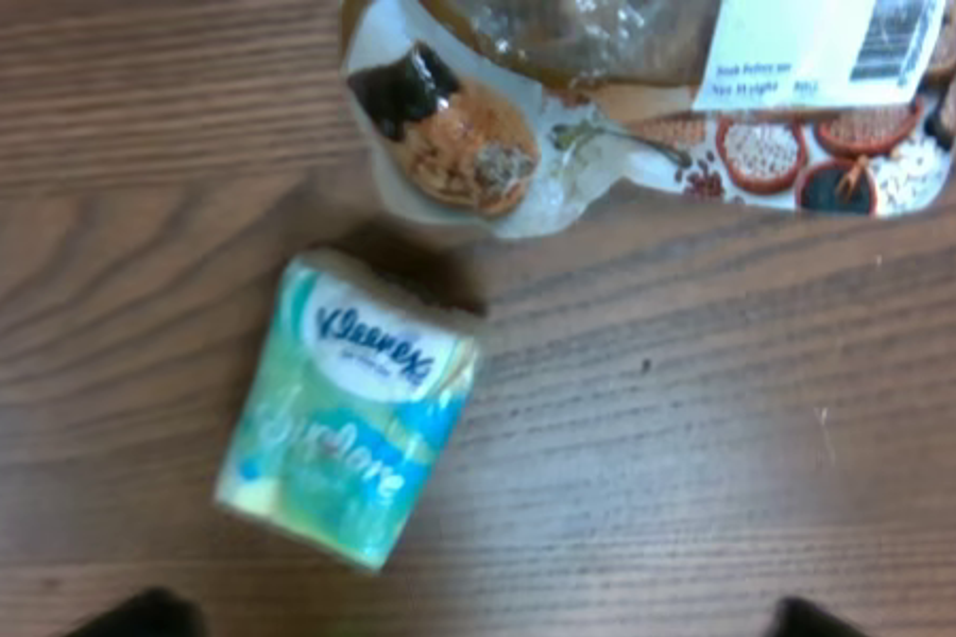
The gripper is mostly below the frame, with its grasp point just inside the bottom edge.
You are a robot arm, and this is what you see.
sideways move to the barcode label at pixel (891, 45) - right by 8.3 cm
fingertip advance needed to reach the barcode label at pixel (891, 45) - 8.1 cm
